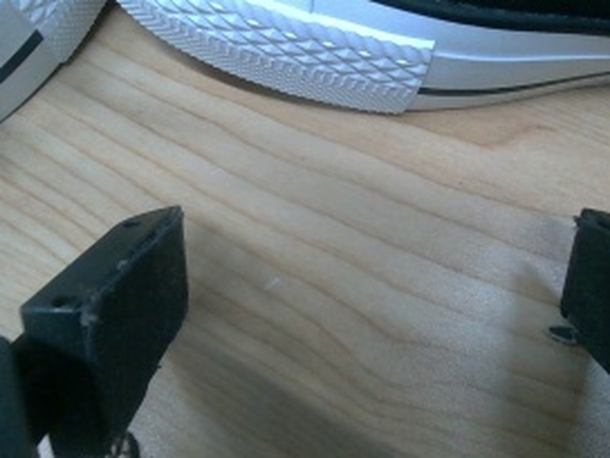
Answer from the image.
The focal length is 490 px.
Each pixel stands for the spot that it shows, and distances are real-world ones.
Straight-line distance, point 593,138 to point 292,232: 3.1 in.
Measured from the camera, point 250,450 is 3.6 in away.
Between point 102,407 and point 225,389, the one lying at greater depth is point 225,389.
